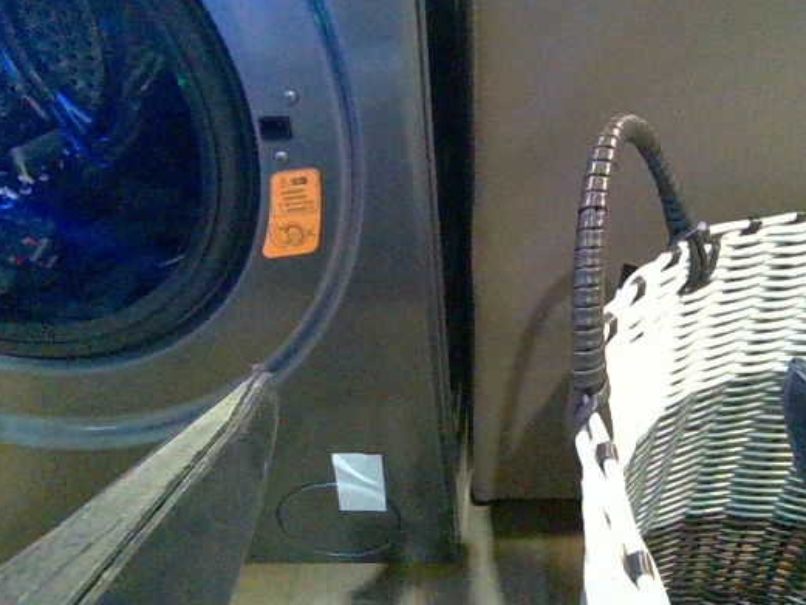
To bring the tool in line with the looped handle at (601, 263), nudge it right.
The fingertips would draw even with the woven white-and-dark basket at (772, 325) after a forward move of 0.226 m.
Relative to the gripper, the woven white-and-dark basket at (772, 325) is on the right.
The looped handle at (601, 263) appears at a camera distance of 0.216 m.
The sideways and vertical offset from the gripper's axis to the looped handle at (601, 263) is 0.040 m right and 0.045 m down.
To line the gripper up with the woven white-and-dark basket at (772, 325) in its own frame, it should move 0.182 m right and 0.165 m down.
